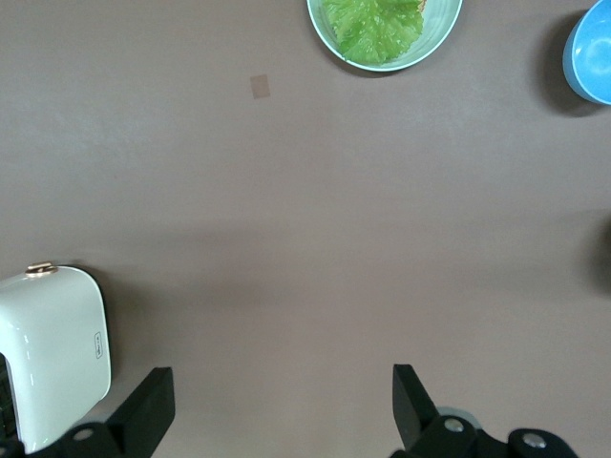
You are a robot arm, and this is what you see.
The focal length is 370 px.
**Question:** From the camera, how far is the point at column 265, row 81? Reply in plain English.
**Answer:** I'd say 51.5 cm.

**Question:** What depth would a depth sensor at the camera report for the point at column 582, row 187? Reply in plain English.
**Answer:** I'd estimate 52.3 cm.

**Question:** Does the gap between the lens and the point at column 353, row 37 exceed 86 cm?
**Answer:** no

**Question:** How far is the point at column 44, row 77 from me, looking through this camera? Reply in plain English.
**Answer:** I'd estimate 52.6 cm.

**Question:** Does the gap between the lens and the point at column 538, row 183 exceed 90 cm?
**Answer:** no

